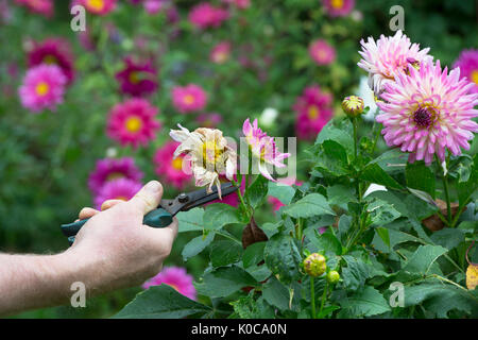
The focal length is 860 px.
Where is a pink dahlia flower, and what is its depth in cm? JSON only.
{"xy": [389, 58], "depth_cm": 89.2}
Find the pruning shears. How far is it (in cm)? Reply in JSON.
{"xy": [164, 208], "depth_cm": 91.6}
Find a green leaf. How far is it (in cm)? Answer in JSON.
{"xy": [160, 305], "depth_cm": 89.8}
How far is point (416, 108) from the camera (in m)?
0.852
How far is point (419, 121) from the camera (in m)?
0.851
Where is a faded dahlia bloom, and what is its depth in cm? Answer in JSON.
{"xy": [206, 155], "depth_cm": 83.6}
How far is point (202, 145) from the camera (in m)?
0.837
